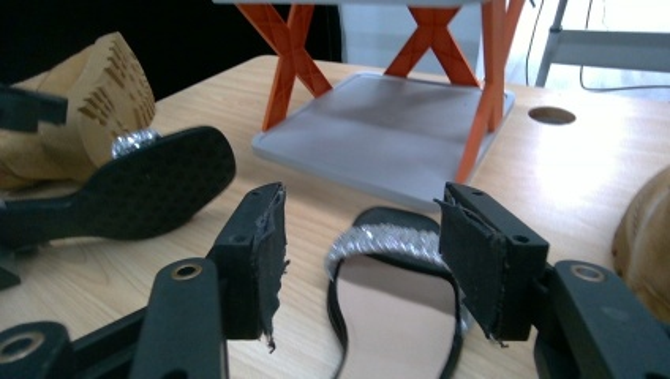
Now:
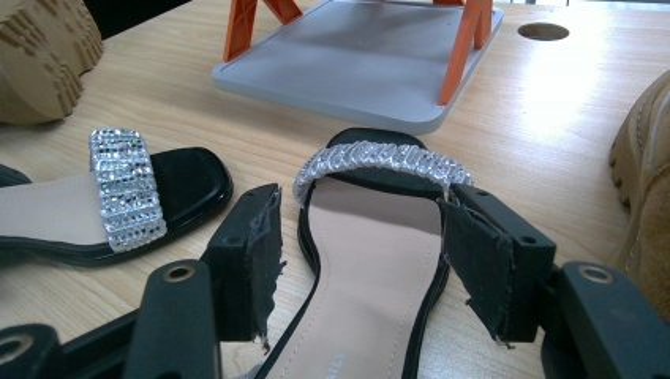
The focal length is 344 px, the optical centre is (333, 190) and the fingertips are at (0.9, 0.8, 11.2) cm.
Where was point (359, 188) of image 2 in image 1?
[382, 264]
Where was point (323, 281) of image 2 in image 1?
[351, 354]
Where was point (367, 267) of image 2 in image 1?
[389, 342]
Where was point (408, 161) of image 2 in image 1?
[427, 250]
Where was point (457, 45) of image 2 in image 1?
[474, 126]
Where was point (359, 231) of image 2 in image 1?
[382, 306]
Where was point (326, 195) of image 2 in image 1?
[353, 269]
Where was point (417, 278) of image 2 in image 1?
[432, 357]
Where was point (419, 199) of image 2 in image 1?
[436, 279]
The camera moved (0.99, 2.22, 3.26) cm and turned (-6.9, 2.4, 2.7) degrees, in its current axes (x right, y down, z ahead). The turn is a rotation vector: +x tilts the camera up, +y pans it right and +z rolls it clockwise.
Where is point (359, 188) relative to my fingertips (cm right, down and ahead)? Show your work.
Match in image 1: (382, 264)
Lens distortion: small
With the camera's turn undone = (382, 264) rotated by (6.9, -2.4, -2.7) degrees = (369, 219)
Shift in y = 219 - 188 = 31 px
Pixels from centre = 219 - 190 = 29 px
Depth = (focal length × move down - pixels from centre × move ahead) / shift = (344 × 2.22 - 29 × 3.26) / 31 = (763.68 - 94.54) / 31 = 669.14 / 31 = 21.6 cm
Right of the camera = (x - centre x) × depth / focal length = (359 - 333) × 21.6 / 344 = 1.6 cm
Down from the camera = (y - centre y) × depth / focal length = (188 - 190) × 21.6 / 344 = -0.1 cm
Offset = (right, down, depth) - fingertips = (1.6, -0.1, 21.6) - (0.9, 0.8, 11.2) = (0.7, -0.9, 10.4) cm
Would the fingertips close on that exact spot? no
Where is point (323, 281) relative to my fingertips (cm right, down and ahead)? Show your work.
Match in image 1: (351, 354)
Lens distortion: small
With the camera's turn undone = (351, 354) rotated by (6.9, -2.4, -2.7) degrees = (342, 305)
Shift in y = 305 - 281 = 24 px
Pixels from centre = 305 - 190 = 115 px
Depth = (focal length × move down - pixels from centre × move ahead) / shift = (344 × 2.22 - 115 × 3.26) / 24 = (763.68 - 374.9) / 24 = 388.78 / 24 = 16.2 cm
Right of the camera = (x - centre x) × depth / focal length = (323 - 333) × 16.2 / 344 = -0.5 cm
Down from the camera = (y - centre y) × depth / focal length = (281 - 190) × 16.2 / 344 = 4.3 cm
Offset = (right, down, depth) - fingertips = (-0.5, 4.3, 16.2) - (0.9, 0.8, 11.2) = (-1.4, 3.5, 5.0) cm
Would the fingertips close on that exact spot? no
